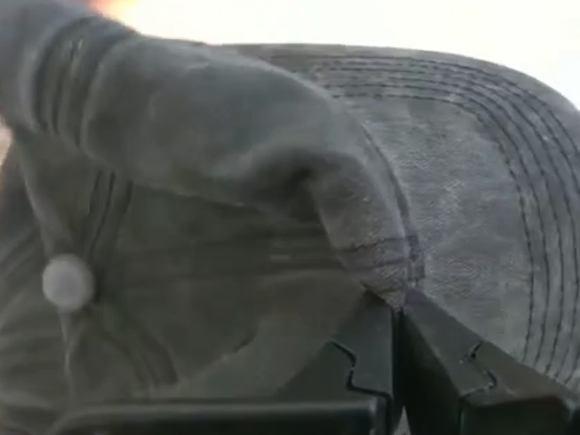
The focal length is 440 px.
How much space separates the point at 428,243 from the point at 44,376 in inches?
4.35

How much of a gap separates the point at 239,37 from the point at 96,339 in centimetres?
19.9

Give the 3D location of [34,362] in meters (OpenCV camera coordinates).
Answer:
(-0.069, 0.040, 0.129)

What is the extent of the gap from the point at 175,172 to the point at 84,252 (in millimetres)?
37

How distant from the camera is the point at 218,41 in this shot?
0.27 meters

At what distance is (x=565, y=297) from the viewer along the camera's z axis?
0.373 feet

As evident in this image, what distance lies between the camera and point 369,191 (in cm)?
9.4

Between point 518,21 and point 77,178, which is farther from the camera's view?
point 518,21

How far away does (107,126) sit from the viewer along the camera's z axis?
11.6 cm

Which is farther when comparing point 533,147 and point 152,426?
point 533,147

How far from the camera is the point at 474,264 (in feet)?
0.36

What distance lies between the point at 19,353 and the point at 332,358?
103 mm

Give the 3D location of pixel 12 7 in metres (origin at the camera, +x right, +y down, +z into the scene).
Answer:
(-0.066, -0.051, 0.115)

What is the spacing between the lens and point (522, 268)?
0.11 metres

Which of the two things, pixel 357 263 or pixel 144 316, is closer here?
pixel 357 263

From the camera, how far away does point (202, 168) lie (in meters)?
0.11

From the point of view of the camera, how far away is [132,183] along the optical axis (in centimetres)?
12.0

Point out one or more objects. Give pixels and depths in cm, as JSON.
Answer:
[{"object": "stitched brim", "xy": [519, 164], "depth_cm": 11.6}]
